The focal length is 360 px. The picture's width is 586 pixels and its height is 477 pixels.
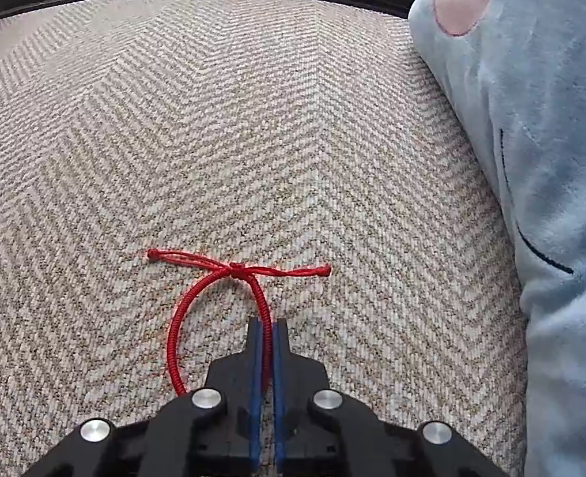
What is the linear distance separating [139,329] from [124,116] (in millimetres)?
133

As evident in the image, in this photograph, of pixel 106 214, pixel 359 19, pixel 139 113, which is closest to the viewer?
pixel 106 214

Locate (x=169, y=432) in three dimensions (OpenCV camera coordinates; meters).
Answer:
(-0.026, 0.042, 0.065)

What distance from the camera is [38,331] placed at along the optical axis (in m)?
0.114

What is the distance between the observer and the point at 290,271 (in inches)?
5.64

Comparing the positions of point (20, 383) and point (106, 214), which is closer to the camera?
point (20, 383)

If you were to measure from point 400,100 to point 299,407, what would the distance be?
213 millimetres

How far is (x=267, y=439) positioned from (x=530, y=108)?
0.546 feet

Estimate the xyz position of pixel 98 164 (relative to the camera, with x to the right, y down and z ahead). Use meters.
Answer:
(-0.102, -0.040, 0.164)

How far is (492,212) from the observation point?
181 mm

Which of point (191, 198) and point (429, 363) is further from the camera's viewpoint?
point (191, 198)

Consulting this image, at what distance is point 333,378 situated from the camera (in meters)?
0.123

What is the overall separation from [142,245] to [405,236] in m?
0.120

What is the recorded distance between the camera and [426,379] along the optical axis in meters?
0.127

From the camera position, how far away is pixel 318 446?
0.228 ft

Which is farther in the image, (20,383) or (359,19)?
(359,19)

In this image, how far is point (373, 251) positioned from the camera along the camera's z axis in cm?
15.6

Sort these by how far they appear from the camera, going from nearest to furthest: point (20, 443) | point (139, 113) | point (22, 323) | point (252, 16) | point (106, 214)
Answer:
point (20, 443) → point (22, 323) → point (106, 214) → point (139, 113) → point (252, 16)

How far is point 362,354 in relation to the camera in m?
0.129

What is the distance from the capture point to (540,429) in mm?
92

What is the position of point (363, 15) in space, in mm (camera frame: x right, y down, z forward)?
(79, -233, 313)

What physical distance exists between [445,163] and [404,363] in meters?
0.125

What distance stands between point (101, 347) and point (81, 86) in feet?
0.623
